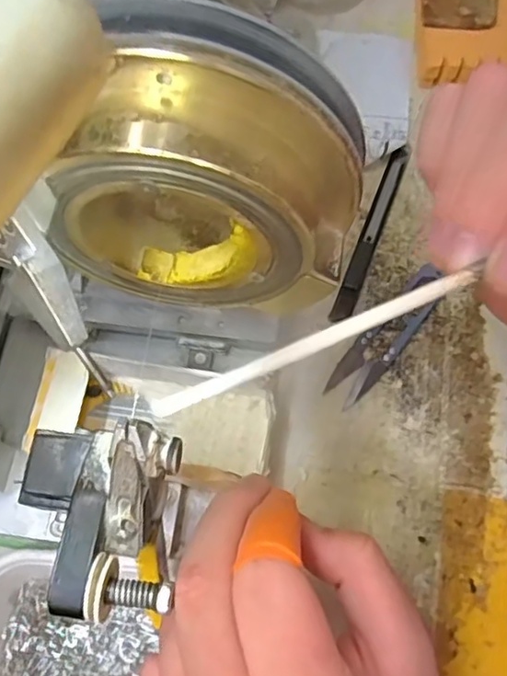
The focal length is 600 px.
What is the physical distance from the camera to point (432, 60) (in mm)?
380

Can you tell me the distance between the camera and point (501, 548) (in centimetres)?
29.9

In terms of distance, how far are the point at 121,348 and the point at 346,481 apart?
0.450 feet

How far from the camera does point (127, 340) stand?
319mm

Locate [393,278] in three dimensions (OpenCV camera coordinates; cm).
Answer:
(8.2, -3.5, 35.4)

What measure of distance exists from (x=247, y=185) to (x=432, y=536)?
0.716ft

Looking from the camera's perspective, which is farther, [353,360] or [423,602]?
[353,360]

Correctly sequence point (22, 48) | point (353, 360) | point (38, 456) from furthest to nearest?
point (353, 360), point (38, 456), point (22, 48)

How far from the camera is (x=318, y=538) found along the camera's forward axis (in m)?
0.21

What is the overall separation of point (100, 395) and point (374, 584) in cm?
16.5

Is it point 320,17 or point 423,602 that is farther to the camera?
point 320,17

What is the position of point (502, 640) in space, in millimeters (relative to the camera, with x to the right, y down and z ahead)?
(119, 144, 284)

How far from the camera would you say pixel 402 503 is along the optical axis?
0.30 metres

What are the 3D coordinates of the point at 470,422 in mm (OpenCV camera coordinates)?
(116, 46, 322)

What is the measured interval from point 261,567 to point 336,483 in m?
0.15

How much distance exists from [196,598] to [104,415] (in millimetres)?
144

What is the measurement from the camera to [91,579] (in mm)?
172

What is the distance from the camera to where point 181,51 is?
0.15 metres

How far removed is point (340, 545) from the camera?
0.20 m

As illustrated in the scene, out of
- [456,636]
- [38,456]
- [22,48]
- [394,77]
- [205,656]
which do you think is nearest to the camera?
[22,48]

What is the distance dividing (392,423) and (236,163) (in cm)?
20.2

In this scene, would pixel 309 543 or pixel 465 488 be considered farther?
pixel 465 488

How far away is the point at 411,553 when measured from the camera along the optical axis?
0.30 meters
